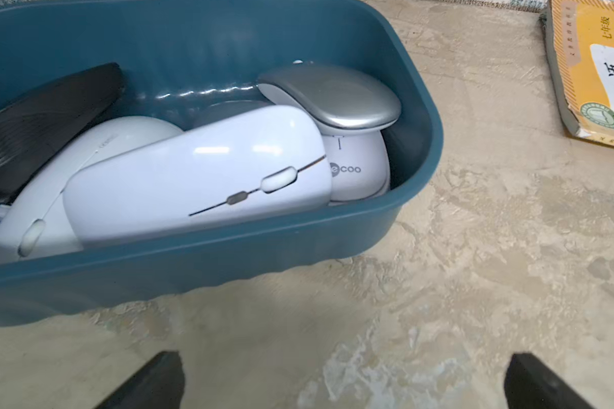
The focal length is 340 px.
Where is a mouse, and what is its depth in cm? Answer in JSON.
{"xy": [240, 169], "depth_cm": 13.9}
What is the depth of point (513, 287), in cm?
18.1
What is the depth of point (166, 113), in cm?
23.8
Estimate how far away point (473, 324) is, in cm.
16.8
